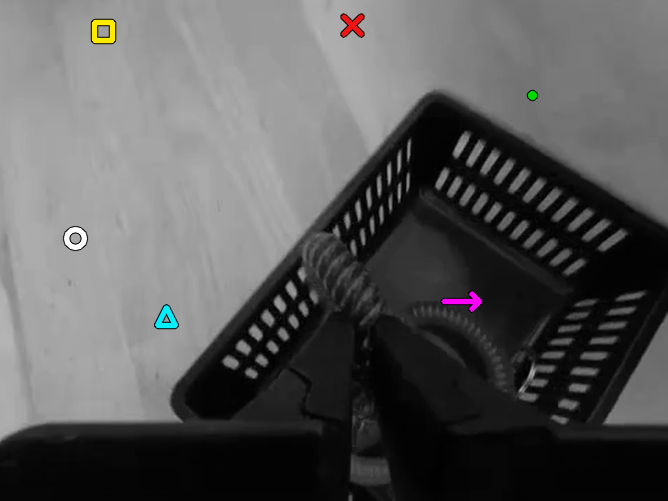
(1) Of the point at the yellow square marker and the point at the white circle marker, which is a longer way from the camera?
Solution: point at the yellow square marker
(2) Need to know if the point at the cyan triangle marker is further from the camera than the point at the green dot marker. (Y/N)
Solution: N
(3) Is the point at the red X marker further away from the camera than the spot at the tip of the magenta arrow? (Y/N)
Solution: Y
